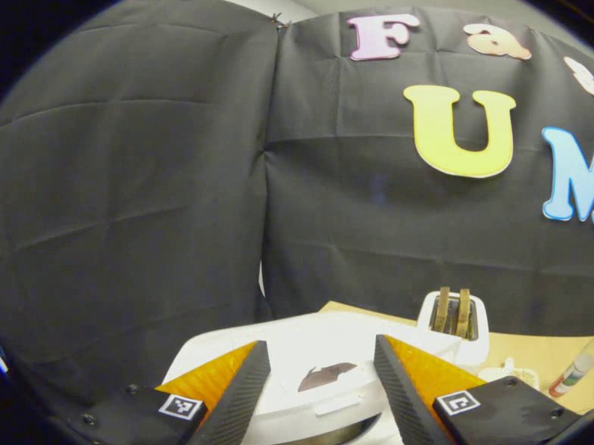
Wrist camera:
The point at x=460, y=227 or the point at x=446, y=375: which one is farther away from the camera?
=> The point at x=460, y=227 is further away.
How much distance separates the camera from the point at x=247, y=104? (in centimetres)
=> Estimated at 69.1 centimetres.
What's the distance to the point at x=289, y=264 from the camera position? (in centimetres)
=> It's 79.6 centimetres away.
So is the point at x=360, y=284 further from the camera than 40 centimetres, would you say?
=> Yes
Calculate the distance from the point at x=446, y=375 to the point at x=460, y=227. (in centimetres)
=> My estimate is 54.6 centimetres.
